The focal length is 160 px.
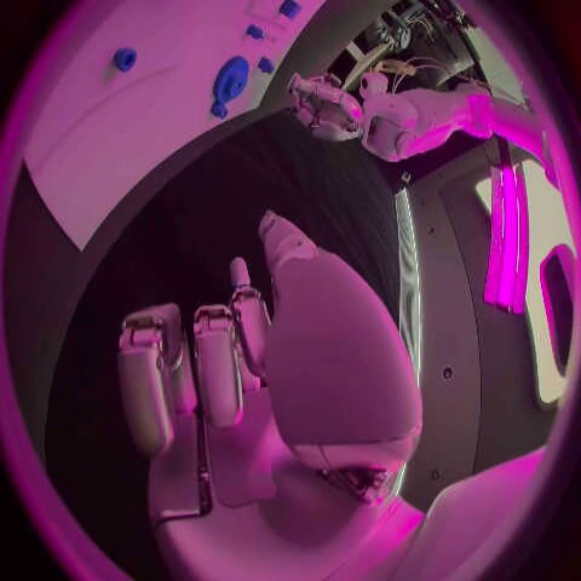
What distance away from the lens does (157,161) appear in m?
0.147

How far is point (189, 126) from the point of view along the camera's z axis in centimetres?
15.6

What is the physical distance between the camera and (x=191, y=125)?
15.9 centimetres
